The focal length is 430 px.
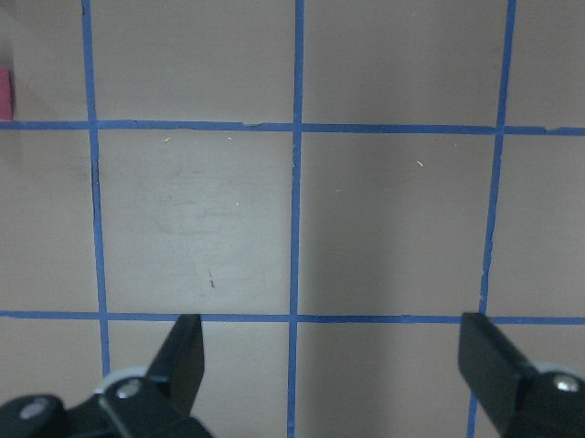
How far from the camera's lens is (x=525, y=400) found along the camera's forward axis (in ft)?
0.332

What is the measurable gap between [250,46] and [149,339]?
0.382 m

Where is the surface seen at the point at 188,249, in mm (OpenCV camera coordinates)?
(-137, 39, 526)

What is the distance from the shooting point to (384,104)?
0.501 m

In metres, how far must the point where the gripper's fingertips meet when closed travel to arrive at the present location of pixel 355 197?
0.368

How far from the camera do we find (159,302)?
53.7cm

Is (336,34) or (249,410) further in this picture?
(249,410)

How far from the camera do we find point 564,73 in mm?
497

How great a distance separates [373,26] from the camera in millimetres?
486

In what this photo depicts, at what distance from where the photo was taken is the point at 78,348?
1.788 ft

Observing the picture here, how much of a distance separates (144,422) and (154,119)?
1.527ft

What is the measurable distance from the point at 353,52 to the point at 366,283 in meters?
0.277

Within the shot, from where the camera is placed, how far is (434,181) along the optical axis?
0.516 meters

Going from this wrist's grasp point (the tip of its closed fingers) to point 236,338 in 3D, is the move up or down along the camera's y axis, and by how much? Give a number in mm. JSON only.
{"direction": "down", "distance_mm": 117}

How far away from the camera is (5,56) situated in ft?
1.595

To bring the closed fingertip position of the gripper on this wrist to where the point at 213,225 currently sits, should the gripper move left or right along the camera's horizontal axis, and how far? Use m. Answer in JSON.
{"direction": "left", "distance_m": 0.117}

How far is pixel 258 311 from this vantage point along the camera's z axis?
21.27 inches

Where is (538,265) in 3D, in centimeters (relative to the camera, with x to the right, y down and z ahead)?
(30.0, 6.1, 53.5)

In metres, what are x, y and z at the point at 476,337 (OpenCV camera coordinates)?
(0.054, 0.036, 0.130)

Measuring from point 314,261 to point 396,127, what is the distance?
0.620 feet

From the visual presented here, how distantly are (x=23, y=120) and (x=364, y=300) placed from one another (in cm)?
46.2

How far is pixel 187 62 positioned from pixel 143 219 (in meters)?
0.193

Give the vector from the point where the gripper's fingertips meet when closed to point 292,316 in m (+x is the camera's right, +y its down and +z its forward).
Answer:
(-0.021, 0.086, 0.382)

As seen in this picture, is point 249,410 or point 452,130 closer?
point 452,130

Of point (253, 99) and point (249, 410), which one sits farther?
point (249, 410)
